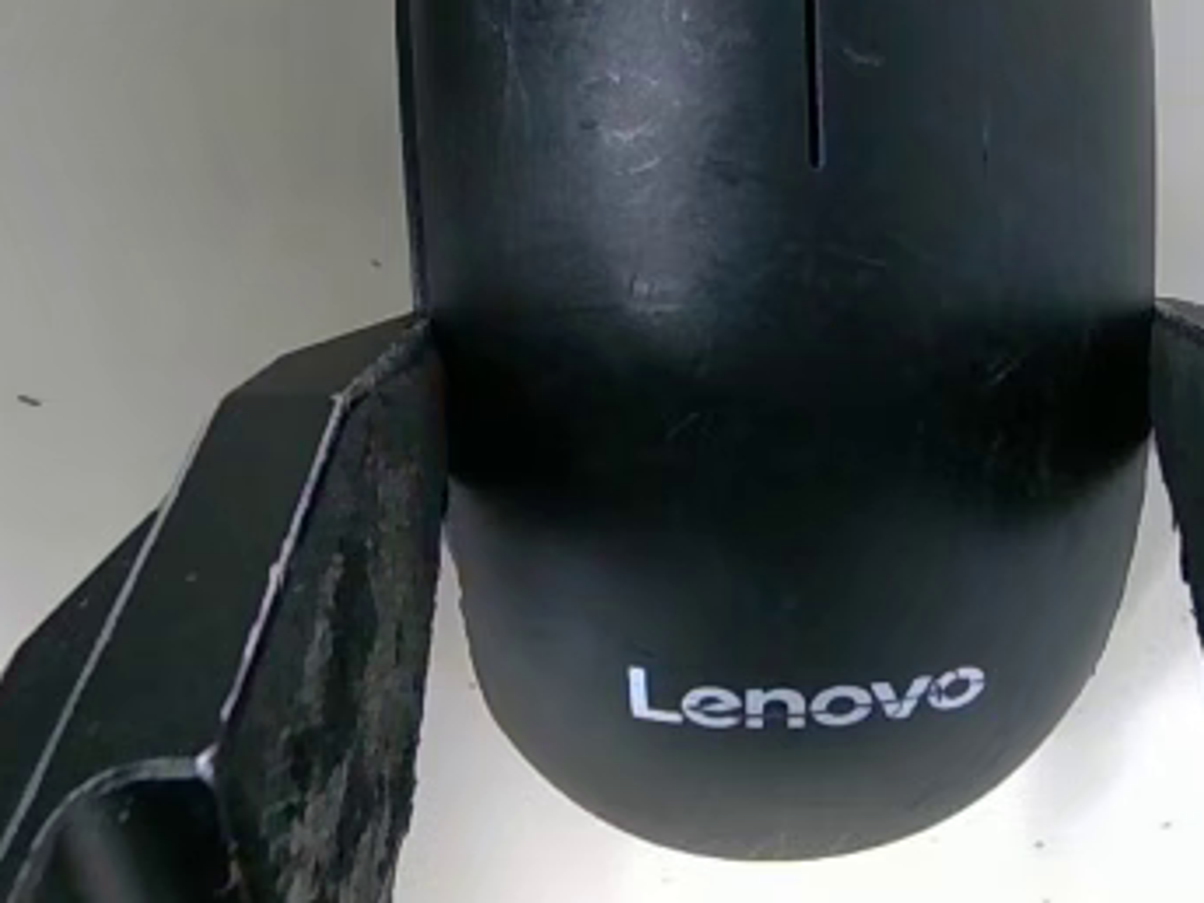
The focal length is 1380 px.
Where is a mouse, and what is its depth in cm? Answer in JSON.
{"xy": [775, 1], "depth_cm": 9.5}
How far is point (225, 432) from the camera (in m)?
0.077
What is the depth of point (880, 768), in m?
0.098
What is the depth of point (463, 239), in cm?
10.3
